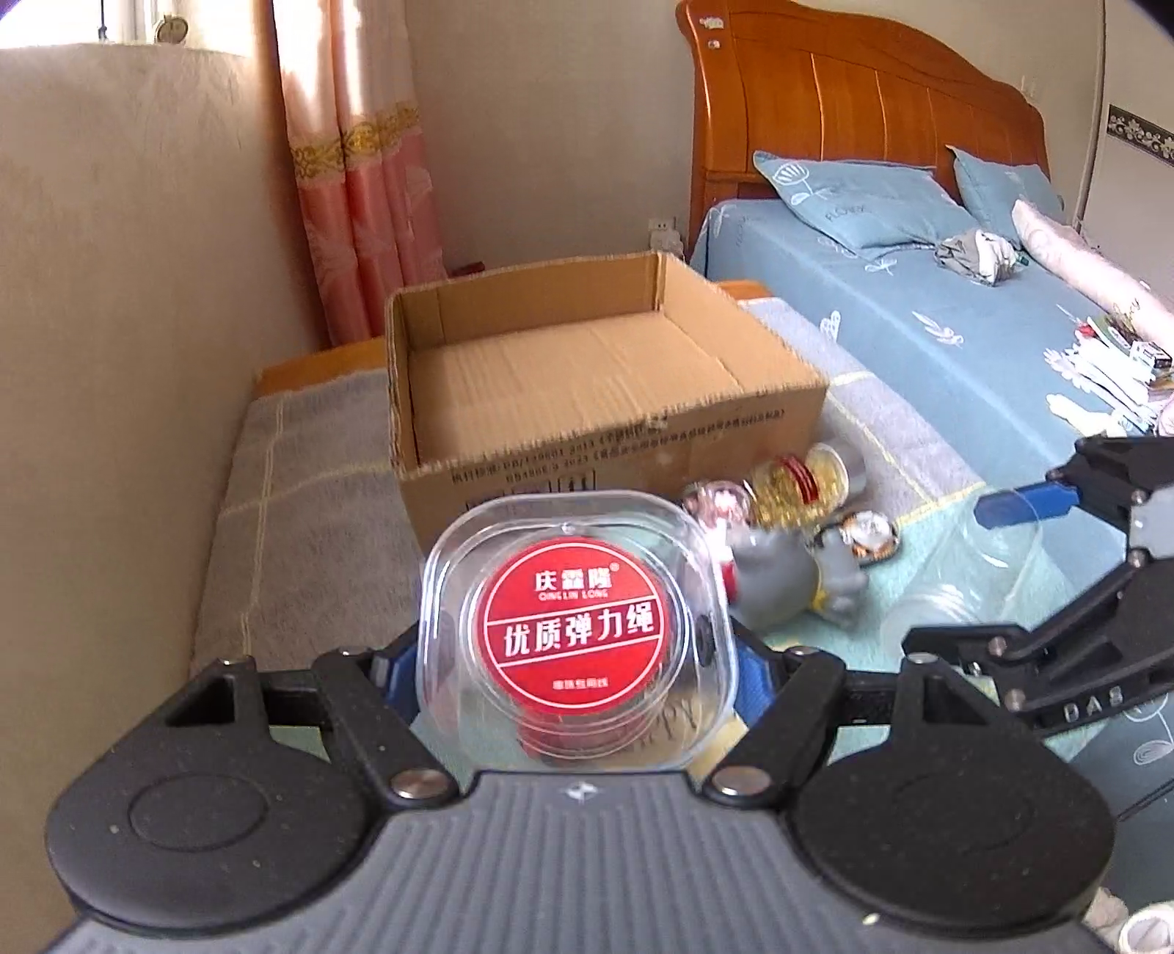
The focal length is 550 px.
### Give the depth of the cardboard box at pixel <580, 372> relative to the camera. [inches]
Roughly 16.8in

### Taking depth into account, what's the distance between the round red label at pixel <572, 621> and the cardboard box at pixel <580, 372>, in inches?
Roughly 13.0in

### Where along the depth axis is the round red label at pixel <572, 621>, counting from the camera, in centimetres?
Roughly 11.9cm

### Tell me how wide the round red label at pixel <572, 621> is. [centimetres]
Roughly 4.3cm

